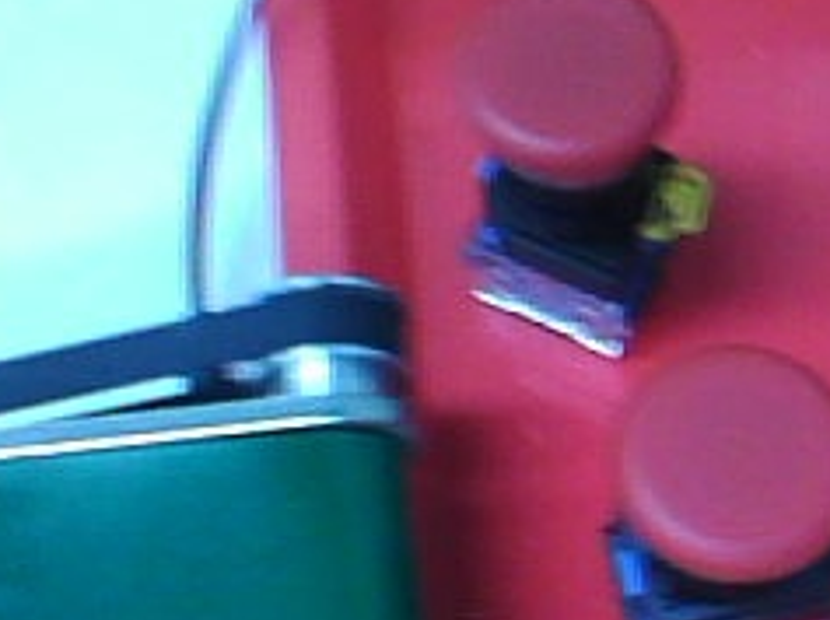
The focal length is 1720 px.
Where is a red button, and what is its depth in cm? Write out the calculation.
Location: (733, 436)
Edge pixels: (738, 348), (738, 583)
Apparent span = 583 - 348 = 235 px
Physical span ~ 3.7 cm
Distance = focal length * physical span / apparent span = 1720 * 3.7 / 235 = 27.1 cm
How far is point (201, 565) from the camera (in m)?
0.264
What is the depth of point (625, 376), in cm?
35.1
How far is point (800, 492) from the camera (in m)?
0.257
